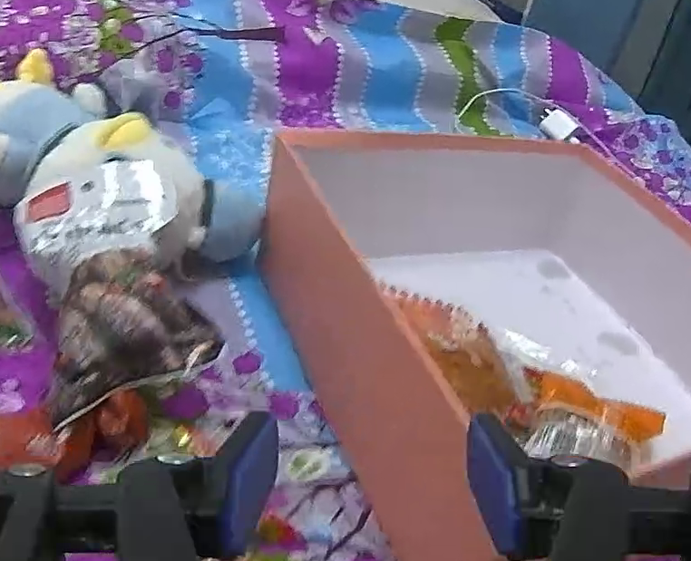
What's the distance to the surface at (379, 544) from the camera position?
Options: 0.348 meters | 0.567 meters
0.348 meters
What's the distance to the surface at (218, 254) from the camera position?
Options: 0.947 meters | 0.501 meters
0.501 meters
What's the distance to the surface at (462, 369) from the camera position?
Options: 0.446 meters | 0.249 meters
0.446 meters
